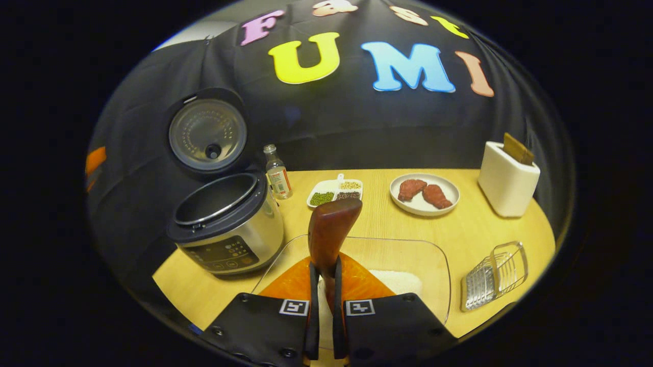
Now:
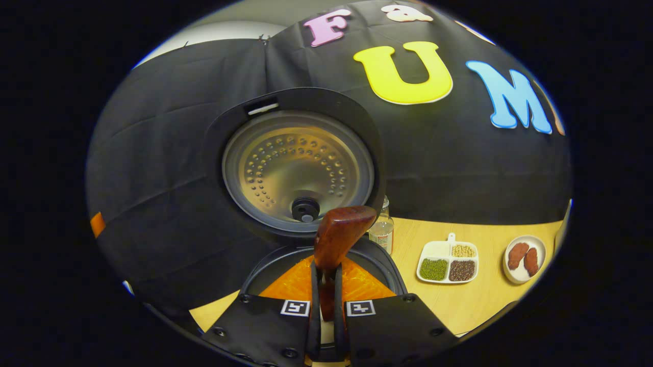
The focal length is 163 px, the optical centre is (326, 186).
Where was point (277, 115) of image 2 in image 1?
[198, 100]
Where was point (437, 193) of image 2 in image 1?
[330, 148]
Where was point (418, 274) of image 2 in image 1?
[308, 203]
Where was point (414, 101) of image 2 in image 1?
[305, 80]
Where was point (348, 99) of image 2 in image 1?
[226, 88]
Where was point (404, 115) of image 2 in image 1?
[299, 91]
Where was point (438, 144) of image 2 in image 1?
[325, 110]
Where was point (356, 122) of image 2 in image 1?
[230, 98]
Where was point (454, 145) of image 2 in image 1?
[340, 109]
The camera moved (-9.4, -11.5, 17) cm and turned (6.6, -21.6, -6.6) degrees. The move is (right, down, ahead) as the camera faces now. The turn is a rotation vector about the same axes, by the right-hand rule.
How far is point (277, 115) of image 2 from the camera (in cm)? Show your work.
In image 1: (198, 100)
Lens distortion: too large to triangulate
Depth: about 14.0 cm
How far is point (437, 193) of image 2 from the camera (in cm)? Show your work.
In image 1: (330, 148)
Lens distortion: too large to triangulate
Depth: about 46.1 cm
